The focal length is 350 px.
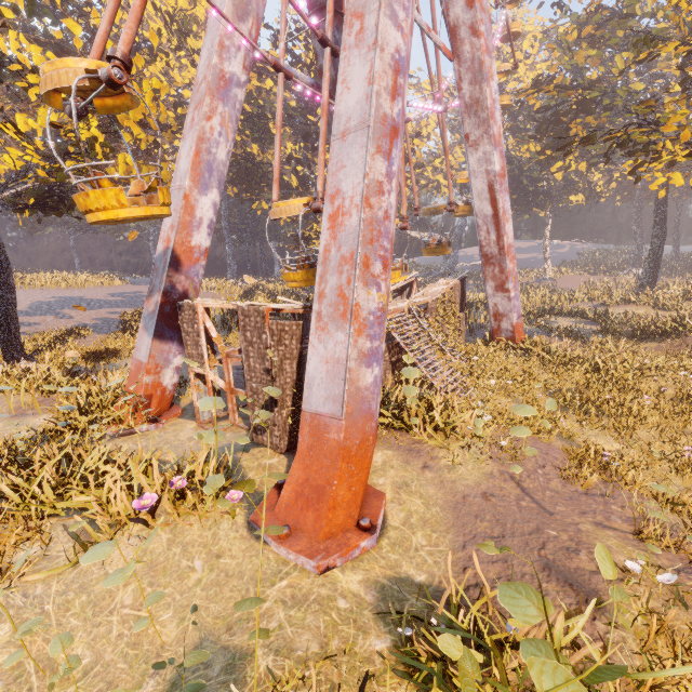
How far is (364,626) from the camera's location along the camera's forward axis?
483cm

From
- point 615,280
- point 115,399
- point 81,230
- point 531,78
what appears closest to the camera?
point 115,399

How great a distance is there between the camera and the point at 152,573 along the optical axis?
19.0 ft

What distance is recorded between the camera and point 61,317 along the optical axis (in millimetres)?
24438

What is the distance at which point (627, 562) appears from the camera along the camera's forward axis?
199 inches

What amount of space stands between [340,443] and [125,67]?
7790mm

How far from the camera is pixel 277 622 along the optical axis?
4.97m

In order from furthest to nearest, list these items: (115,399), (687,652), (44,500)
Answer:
(115,399)
(44,500)
(687,652)

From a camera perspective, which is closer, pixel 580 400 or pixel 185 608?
pixel 185 608

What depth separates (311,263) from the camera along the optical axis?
479 inches

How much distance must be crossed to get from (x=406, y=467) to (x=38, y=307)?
31547mm

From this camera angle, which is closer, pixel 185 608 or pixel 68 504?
pixel 185 608

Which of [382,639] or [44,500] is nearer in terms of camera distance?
[382,639]

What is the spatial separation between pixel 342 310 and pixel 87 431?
9.23 metres

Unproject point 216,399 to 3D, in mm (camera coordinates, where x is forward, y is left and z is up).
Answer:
(6258, 2337, -968)

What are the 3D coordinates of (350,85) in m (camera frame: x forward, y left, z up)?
(7.51, -0.11, 5.64)

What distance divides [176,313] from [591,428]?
13756mm

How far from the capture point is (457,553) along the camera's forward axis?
6.20 meters

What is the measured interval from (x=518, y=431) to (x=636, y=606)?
304cm

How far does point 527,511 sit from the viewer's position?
6.87m

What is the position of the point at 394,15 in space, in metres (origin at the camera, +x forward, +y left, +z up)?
(7.40, -1.03, 7.07)

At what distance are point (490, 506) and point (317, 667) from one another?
4.46 m

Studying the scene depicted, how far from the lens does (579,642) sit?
164 inches
